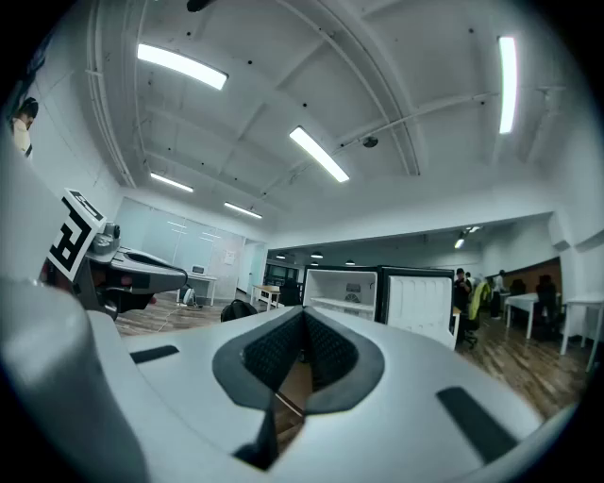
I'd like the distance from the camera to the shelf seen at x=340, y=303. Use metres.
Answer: 0.737 m
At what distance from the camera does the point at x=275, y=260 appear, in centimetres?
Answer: 539.5 cm
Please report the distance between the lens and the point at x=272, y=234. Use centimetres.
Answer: 554.5 cm
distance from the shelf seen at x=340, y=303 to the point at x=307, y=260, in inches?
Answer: 182.3 in
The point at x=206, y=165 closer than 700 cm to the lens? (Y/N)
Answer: Y
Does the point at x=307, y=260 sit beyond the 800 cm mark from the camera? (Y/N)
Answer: N
